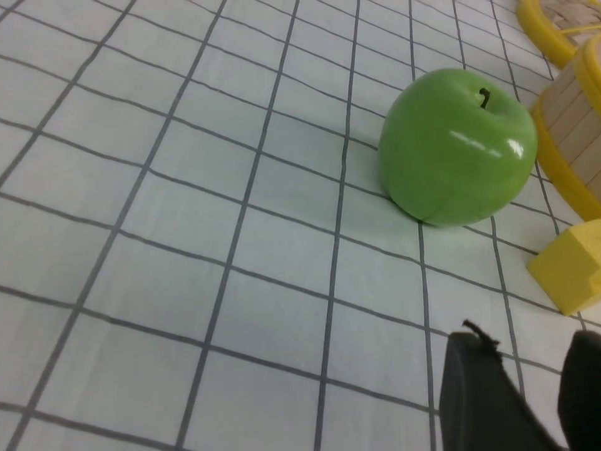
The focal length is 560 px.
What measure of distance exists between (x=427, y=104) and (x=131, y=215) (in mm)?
149

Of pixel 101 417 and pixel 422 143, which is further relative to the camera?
pixel 422 143

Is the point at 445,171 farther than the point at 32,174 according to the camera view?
Yes

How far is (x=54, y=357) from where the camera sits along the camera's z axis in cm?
19.6

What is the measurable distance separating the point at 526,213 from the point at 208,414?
24.7 cm

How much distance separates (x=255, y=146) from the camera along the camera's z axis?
12.02 inches

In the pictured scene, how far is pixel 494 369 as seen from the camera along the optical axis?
0.324 ft

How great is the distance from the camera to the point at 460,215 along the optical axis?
29.4cm

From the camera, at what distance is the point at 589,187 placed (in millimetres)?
372

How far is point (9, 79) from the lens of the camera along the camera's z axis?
273 millimetres

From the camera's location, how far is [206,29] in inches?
14.20

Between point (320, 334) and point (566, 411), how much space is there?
139 mm

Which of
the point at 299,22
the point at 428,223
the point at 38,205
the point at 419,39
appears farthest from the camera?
the point at 419,39

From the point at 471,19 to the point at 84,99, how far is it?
39.0cm

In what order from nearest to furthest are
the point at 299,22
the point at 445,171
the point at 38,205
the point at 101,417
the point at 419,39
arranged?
the point at 101,417 → the point at 38,205 → the point at 445,171 → the point at 299,22 → the point at 419,39

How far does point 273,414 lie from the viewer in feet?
0.69

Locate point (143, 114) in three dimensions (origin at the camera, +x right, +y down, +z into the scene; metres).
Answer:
(-0.080, -0.056, 0.290)

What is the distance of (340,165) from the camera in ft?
1.05

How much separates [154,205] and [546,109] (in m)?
0.30

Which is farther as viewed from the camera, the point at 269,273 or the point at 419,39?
the point at 419,39

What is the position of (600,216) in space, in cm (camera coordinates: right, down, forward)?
(19.6, -0.6, 36.9)

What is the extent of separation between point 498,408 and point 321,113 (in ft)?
0.91

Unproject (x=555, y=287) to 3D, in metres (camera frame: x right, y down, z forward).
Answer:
(0.140, 0.034, 0.309)
